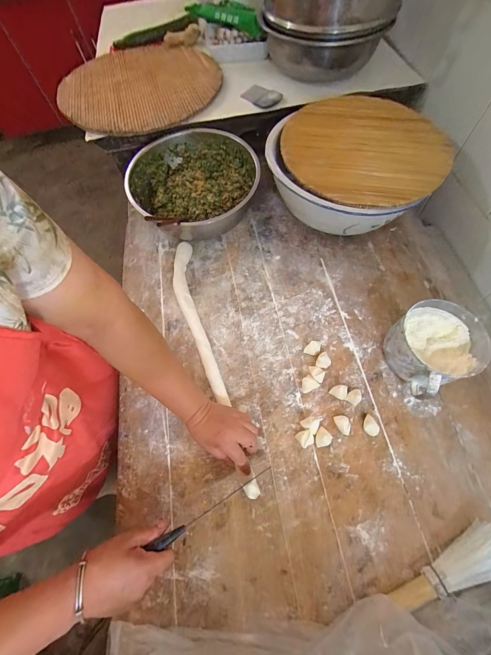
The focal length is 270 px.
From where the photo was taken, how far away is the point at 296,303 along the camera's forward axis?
1.958 feet

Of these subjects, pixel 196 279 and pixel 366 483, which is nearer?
pixel 366 483

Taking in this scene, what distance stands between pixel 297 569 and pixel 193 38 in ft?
4.512

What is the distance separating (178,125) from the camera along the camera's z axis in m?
0.695

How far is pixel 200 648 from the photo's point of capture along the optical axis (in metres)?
0.361

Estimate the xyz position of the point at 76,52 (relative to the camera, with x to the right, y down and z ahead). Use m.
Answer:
(-1.003, -1.635, 1.635)

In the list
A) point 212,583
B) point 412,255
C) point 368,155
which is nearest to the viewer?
point 212,583

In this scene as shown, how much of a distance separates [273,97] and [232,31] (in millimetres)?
278

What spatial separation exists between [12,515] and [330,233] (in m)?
0.774

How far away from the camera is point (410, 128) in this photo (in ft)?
1.959

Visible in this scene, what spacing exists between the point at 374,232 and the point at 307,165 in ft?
0.778

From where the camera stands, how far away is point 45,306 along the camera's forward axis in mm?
270

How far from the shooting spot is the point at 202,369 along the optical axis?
55.2 centimetres

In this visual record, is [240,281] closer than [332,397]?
No

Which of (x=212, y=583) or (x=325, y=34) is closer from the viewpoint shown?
(x=212, y=583)

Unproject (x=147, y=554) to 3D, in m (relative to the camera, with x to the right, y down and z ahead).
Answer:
(-0.124, 0.290, 0.345)

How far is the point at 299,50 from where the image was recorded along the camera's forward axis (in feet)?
2.116

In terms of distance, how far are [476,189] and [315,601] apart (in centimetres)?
94.7

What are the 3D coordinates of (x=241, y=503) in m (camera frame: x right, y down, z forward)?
(-0.006, 0.295, 0.448)

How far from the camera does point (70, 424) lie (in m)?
0.411

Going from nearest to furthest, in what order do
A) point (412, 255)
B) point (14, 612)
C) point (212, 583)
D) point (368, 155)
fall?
point (14, 612), point (212, 583), point (368, 155), point (412, 255)

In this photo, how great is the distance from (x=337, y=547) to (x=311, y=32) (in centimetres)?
101.8

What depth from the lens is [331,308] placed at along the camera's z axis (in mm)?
587
